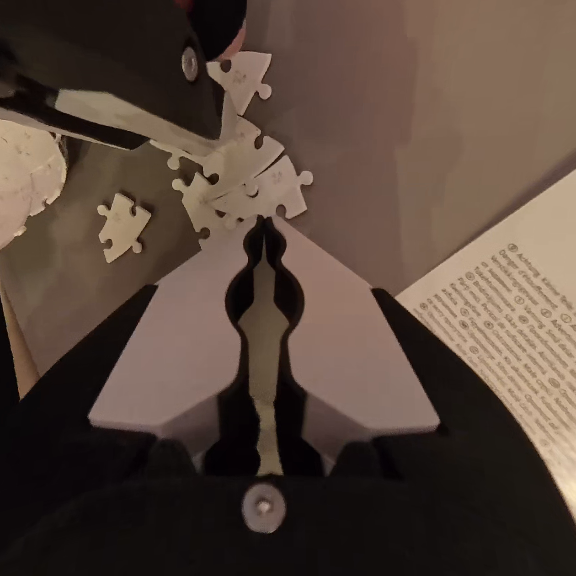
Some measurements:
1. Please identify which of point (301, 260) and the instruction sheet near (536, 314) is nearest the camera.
Looks like point (301, 260).
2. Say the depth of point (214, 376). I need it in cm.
It's 7.3cm away.
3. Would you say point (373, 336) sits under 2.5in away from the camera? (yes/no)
No.
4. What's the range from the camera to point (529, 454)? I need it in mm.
Point (529, 454) sits about 66mm away.
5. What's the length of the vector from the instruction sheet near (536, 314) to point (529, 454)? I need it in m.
Best guess: 0.077m.
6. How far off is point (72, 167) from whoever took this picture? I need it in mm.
Close to 192mm.
